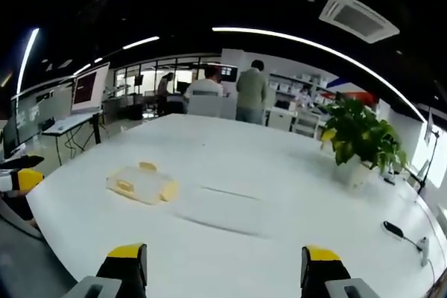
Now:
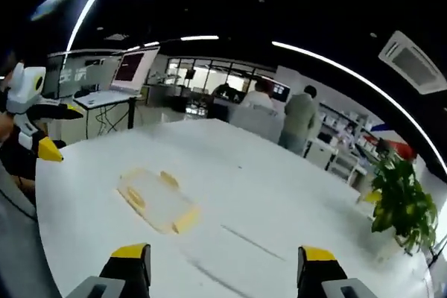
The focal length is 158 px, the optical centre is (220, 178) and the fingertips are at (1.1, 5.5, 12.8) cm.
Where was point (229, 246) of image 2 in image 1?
[211, 199]
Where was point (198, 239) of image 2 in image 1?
[183, 201]
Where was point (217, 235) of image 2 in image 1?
[199, 194]
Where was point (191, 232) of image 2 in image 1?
[177, 197]
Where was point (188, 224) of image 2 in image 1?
[173, 193]
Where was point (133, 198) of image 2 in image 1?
[123, 187]
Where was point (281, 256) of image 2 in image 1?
[260, 198]
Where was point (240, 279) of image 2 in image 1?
[227, 220]
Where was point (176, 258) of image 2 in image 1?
[167, 218]
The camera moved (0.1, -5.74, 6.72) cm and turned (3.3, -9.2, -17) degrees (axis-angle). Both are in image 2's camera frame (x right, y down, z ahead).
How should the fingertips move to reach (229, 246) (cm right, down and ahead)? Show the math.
Match in image 1: (211, 199)
Lens distortion: too large to triangulate
Depth by eye ≈ 26.6 cm
Right of the camera ≈ 1.7 cm
Down from the camera ≈ 12.2 cm
From the fingertips = (right, down, depth) - fingertips = (1.7, 12.2, 26.6) - (1.1, 5.5, 12.8) = (0.6, 6.7, 13.8) cm
Between the fingers? no
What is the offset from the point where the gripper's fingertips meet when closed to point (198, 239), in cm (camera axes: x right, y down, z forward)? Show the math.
Match in image 1: (183, 201)
Lens distortion: too large to triangulate
Depth by eye ≈ 26.2 cm
Right of the camera ≈ -3.9 cm
Down from the camera ≈ 10.7 cm
From the fingertips = (right, down, depth) - fingertips = (-3.9, 10.7, 26.2) - (1.1, 5.5, 12.8) = (-5.0, 5.2, 13.4) cm
Between the fingers? no
